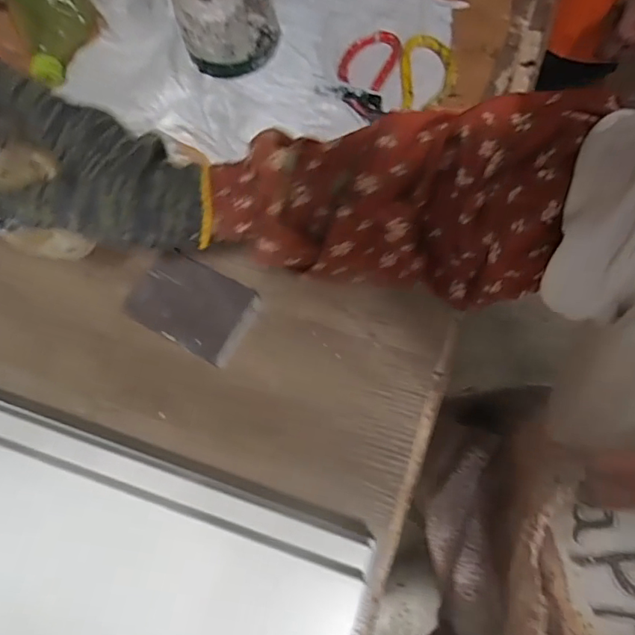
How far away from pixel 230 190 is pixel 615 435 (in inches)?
9.31

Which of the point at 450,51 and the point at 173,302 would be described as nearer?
the point at 173,302

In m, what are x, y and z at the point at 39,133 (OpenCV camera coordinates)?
(-0.147, -0.097, 0.272)

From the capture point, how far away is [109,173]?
27.4 cm

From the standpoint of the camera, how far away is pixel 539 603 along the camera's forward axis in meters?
0.25

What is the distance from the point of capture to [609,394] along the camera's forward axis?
0.793ft

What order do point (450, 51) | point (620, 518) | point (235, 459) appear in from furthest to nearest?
1. point (450, 51)
2. point (235, 459)
3. point (620, 518)

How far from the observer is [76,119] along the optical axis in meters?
0.28

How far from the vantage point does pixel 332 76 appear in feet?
1.73

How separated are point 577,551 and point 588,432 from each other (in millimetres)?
54

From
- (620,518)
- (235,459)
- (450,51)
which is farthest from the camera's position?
(450,51)

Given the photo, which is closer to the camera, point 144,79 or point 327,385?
point 327,385

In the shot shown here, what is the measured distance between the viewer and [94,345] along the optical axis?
0.45 m

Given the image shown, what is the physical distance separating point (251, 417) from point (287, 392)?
35 millimetres

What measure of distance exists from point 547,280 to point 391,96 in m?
0.32

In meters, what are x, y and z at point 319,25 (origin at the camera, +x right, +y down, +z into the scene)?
(0.002, -0.317, 0.557)

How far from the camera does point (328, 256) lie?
0.33 meters

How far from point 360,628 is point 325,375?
0.19 metres

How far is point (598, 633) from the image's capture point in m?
0.22

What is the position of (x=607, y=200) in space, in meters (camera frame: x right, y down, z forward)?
(0.129, -0.052, 0.228)

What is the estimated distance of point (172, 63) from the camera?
54.9 cm

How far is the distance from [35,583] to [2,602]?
0.04m

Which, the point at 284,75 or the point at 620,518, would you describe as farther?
the point at 284,75
